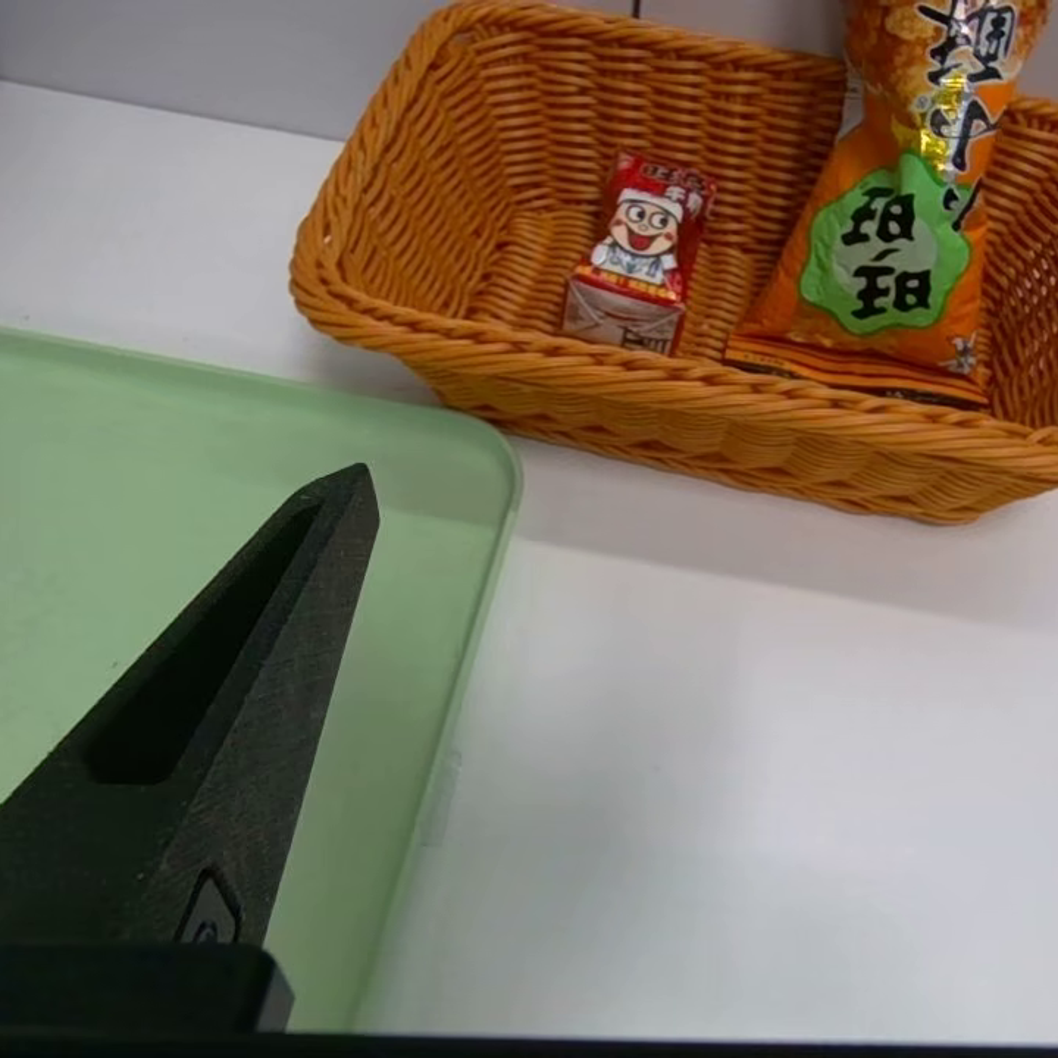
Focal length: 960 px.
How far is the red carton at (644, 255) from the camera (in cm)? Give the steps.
Actual span ≈ 4.1 cm
Opposite edges: (594, 244), (693, 266)
Span in the image = √((693 - 594)² + (266 - 244)²) = 101 px
Depth = focal length × actual span / span in the image = 960 × 4.1 / 101 = 39.0 cm
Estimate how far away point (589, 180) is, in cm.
43.5
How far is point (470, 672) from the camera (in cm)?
32.5
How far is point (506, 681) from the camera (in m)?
0.33
